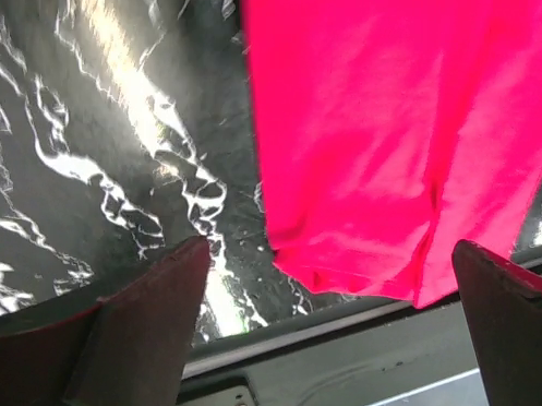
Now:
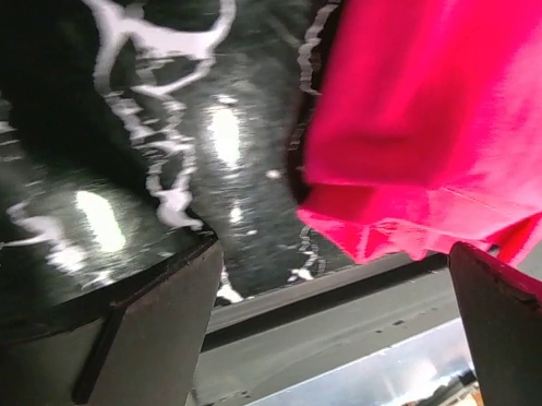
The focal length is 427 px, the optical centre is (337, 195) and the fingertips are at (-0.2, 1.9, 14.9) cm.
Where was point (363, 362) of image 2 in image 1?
out of view
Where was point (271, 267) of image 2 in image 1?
[278, 302]
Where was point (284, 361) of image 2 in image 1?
[314, 386]
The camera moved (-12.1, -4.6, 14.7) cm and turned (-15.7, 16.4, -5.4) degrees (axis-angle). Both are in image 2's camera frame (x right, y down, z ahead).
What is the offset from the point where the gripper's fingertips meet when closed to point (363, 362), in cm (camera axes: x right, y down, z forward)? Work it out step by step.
In image 1: out of view, so can't triangulate
Depth: about 37.0 cm
Right of the camera = (x - centre x) * depth / focal length = (363 - 337) * 37.0 / 427 = 2.3 cm
Down from the camera = (y - centre y) * depth / focal length = (362 - 195) * 37.0 / 427 = 14.5 cm
From the fingertips = (right, down, depth) - fingertips = (2.3, 14.5, 37.0) - (-0.2, 1.9, 14.9) = (2.5, 12.6, 22.1) cm
Between the fingers? no
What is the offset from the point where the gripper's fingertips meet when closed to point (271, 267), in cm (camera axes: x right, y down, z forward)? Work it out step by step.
In image 1: (278, 302)
Lens distortion: small
Corrected for the turn = (278, 302) rotated by (15.7, -16.4, 5.4) degrees = (143, 174)
Shift in x = 143 - 271 = -128 px
Pixels from centre = 143 - 337 = -194 px
Depth = (focal length * move right - pixels from centre * move ahead) / shift = (427 * (-12.1) - (-194) * 14.7) / (-128) = (-5166.7 - (-2851.8)) / (-128) = -2314.9 / (-128) = 18.1 cm
Right of the camera = (x - centre x) * depth / focal length = (271 - 337) * 18.1 / 427 = -2.8 cm
Down from the camera = (y - centre y) * depth / focal length = (267 - 195) * 18.1 / 427 = 3.1 cm
From the fingertips = (right, down, depth) - fingertips = (-2.8, 3.1, 18.1) - (-0.2, 1.9, 14.9) = (-2.6, 1.2, 3.2) cm
Between the fingers? no
